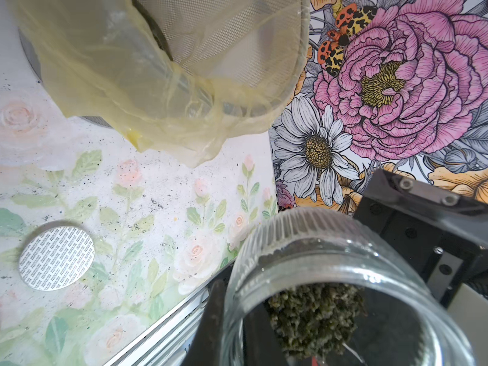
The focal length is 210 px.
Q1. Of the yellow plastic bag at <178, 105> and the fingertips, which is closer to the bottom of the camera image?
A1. the fingertips

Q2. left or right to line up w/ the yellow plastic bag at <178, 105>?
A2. left

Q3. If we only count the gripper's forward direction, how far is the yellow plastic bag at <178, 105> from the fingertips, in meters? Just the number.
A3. 0.060

